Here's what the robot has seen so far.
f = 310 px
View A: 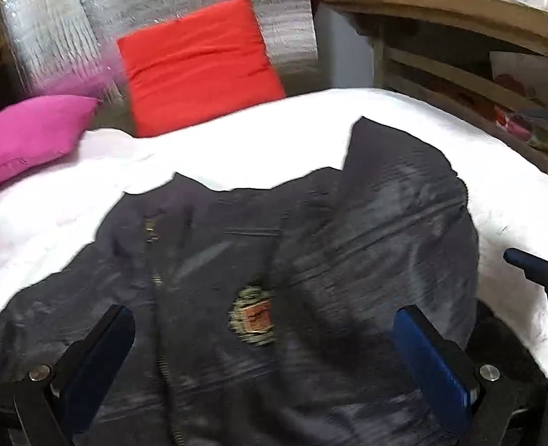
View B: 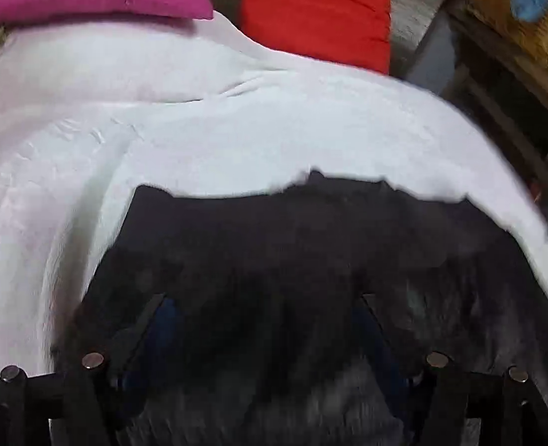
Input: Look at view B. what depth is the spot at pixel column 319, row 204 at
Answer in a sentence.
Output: The spot at pixel column 319, row 204 sits about 26.9 centimeters away.
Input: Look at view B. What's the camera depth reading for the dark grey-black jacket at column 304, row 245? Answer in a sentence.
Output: The dark grey-black jacket at column 304, row 245 sits about 22.3 centimeters away.
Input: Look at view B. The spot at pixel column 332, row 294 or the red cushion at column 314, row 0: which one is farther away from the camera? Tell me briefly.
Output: Probably the red cushion at column 314, row 0.
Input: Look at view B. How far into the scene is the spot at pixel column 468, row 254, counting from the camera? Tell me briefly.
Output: 26.0 centimeters from the camera.
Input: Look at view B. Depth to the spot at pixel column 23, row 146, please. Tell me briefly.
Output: Roughly 26.3 centimeters.
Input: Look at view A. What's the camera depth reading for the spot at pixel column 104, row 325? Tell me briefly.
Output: Looks like 9.0 centimeters.
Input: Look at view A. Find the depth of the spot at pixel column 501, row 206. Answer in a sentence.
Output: That's 30.7 centimeters.
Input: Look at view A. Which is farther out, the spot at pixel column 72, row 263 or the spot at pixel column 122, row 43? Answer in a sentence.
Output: That would be the spot at pixel column 122, row 43.
